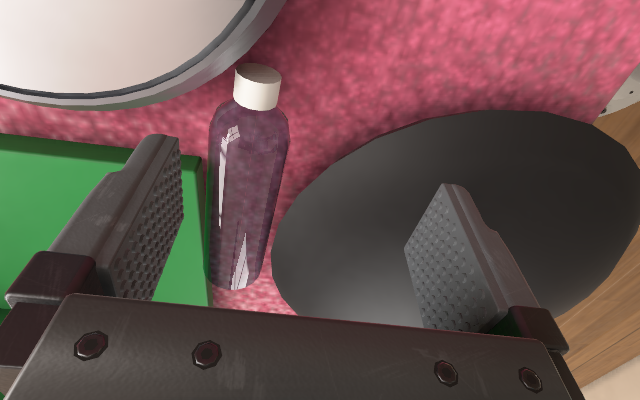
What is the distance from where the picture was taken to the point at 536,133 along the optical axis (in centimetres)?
18.9

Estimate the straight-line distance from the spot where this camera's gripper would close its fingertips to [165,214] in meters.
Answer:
0.050

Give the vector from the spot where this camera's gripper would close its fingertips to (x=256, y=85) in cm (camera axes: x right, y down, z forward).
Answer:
(-2.5, -5.3, 2.9)

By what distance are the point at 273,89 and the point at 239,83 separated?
0.016 meters

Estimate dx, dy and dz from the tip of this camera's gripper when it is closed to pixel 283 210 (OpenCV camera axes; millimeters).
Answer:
(-23, 8, 129)

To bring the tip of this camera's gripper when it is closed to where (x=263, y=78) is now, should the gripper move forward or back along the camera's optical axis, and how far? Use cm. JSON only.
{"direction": "forward", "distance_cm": 3.3}

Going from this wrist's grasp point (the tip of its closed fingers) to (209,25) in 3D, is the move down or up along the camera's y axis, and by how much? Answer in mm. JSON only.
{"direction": "up", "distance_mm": 70}

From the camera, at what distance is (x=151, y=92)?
0.513 ft

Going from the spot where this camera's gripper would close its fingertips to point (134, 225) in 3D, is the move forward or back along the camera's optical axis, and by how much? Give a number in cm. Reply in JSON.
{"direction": "back", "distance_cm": 4.7}

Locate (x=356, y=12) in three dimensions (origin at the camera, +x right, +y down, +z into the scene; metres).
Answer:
(0.018, -0.092, 0.171)

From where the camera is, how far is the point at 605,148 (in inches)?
7.89

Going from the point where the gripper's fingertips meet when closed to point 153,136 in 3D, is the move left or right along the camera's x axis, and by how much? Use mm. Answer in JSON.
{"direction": "left", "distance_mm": 47}

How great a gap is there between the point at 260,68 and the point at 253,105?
2.0cm

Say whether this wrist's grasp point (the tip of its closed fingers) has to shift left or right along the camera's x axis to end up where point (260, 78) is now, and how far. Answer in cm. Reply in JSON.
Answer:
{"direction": "left", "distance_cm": 2.3}

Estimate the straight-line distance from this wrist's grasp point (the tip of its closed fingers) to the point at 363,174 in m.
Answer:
0.080

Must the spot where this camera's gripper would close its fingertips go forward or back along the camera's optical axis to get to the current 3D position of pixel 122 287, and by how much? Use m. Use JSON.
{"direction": "back", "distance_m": 0.050}

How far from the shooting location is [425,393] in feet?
0.200

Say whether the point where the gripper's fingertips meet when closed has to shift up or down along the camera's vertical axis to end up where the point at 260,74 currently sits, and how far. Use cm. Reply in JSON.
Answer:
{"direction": "up", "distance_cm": 6.0}

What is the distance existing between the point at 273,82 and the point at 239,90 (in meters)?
0.017

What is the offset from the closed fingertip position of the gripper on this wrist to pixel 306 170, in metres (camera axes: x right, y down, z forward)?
(-0.005, -0.020, 0.104)
